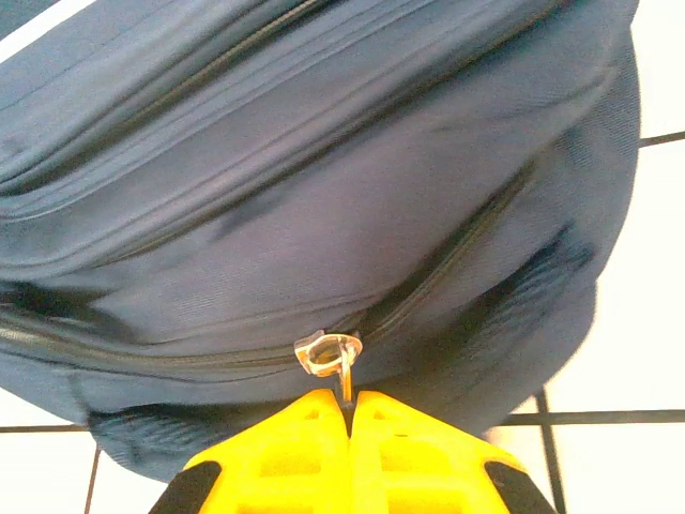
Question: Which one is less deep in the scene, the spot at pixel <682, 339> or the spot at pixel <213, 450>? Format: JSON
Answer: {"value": "spot at pixel <213, 450>"}

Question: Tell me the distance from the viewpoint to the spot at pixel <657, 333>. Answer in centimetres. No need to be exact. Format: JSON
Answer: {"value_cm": 14}

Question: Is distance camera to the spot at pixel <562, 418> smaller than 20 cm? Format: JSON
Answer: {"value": true}

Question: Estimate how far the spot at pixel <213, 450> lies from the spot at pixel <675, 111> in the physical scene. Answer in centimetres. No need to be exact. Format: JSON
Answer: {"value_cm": 20}

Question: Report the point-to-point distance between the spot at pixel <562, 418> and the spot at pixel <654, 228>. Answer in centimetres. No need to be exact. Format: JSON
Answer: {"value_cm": 8}

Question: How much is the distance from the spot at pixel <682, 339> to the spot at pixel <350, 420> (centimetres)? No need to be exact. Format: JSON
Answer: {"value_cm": 13}

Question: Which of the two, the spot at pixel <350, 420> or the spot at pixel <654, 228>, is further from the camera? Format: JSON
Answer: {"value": "spot at pixel <654, 228>"}

